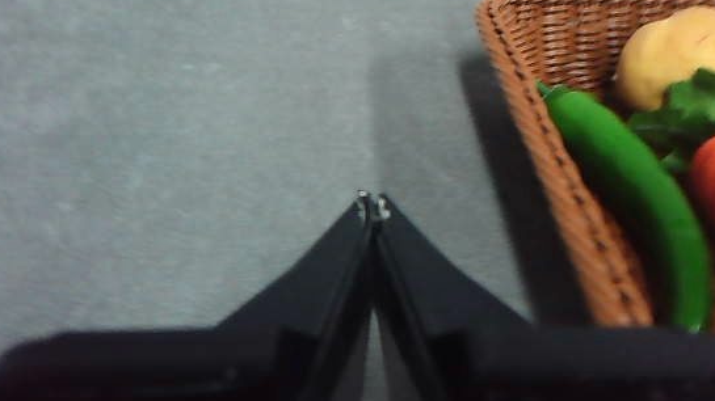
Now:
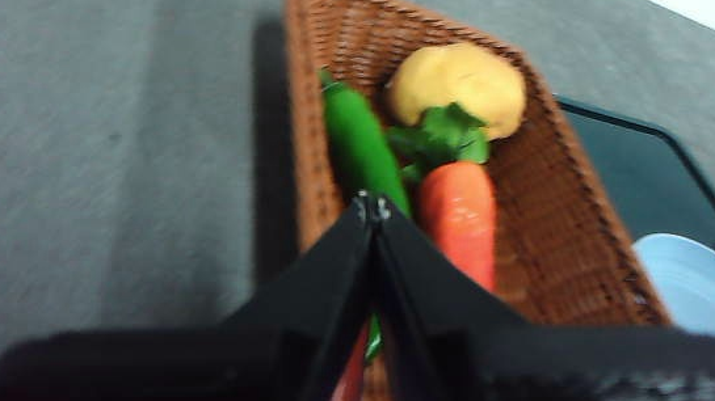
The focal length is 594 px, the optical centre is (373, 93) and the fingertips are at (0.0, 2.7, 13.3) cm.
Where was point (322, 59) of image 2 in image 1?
[534, 74]
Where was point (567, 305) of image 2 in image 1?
out of view
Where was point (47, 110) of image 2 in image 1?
[301, 180]
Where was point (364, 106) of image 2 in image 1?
[593, 102]
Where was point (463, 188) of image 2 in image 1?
out of view
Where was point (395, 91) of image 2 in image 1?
[624, 79]
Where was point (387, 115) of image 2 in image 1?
[625, 108]
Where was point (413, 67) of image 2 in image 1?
[637, 48]
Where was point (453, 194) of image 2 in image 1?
out of view
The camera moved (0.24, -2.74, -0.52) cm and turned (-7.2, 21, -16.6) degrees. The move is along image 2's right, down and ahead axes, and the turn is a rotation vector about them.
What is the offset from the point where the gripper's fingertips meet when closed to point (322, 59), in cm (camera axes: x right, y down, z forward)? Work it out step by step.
In image 1: (534, 74)
Lens distortion: small
With the camera's turn undone = (534, 74) rotated by (7.2, -21, 16.6) degrees = (325, 15)
Parallax in y = 15 - 59 = -44 px
Pixels from centre = 15 - 93 = -78 px
Depth = (focal length × move down - pixels from centre × move ahead) / parallax = (594 × (-2.74) - (-78) × (-0.52)) / (-44) = (-1627.56 - 40.56) / (-44) = -1668.12 / (-44) = 37.9 cm
Right of the camera = (x - centre x) × depth / focal length = (322 - 373) × 37.9 / 594 = -3.3 cm
Down from the camera = (y - centre y) × depth / focal length = (59 - 93) × 37.9 / 594 = -2.2 cm
From the fingertips = (right, down, depth) - fingertips = (-3.3, -2.2, 37.9) - (0.0, 2.7, 13.3) = (-3.3, -4.9, 24.6) cm
Between the fingers? no
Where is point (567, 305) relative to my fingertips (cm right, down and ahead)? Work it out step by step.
In image 1: out of view, so can't triangulate
Depth ≈ 32.0 cm
Right of the camera = (x - centre x) × depth / focal length = (567 - 373) × 32.0 / 594 = 10.5 cm
Down from the camera = (y - centre y) × depth / focal length = (305 - 93) × 32.0 / 594 = 11.4 cm
From the fingertips = (right, down, depth) - fingertips = (10.5, 11.4, 32.0) - (0.0, 2.7, 13.3) = (10.5, 8.7, 18.7) cm
Between the fingers? no
